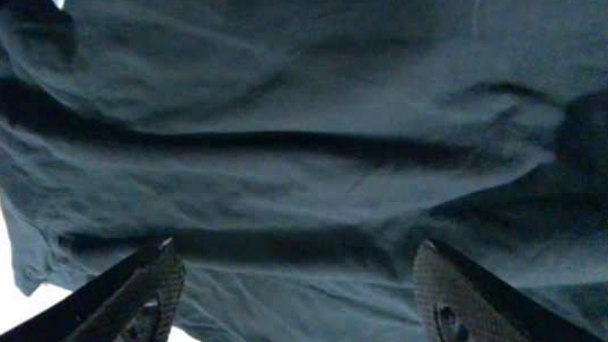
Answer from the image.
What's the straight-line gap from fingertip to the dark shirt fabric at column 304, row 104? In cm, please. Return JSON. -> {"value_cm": 10.8}
